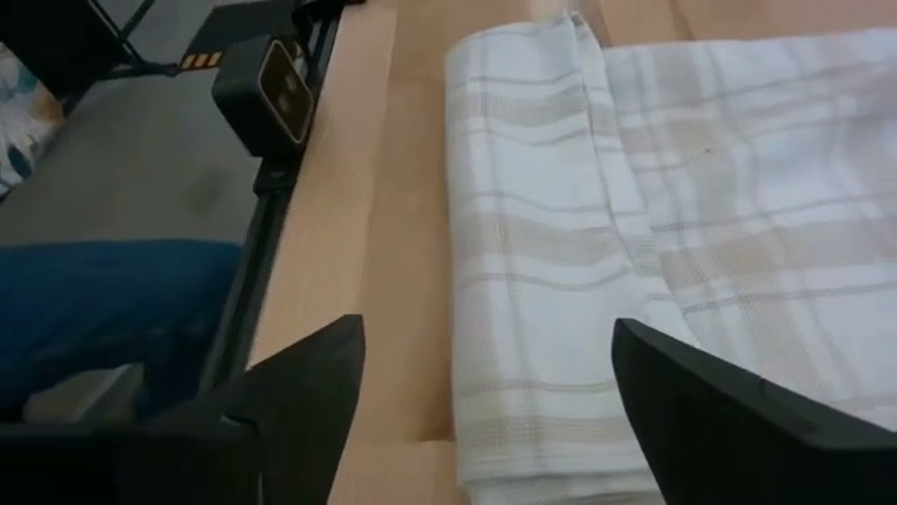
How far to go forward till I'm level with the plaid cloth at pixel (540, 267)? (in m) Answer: 0.067m.
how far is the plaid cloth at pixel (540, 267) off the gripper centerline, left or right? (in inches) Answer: Right by 1.0in.
